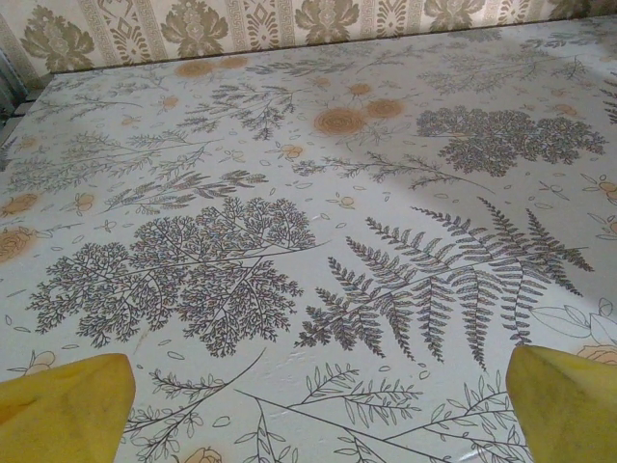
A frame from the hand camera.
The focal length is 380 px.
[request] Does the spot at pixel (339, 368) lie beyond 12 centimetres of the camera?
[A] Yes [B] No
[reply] [A] Yes
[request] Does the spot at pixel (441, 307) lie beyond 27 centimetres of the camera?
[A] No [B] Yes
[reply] [A] No
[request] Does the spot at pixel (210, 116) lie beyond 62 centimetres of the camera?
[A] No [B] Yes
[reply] [A] No
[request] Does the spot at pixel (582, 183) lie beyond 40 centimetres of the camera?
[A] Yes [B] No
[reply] [B] No
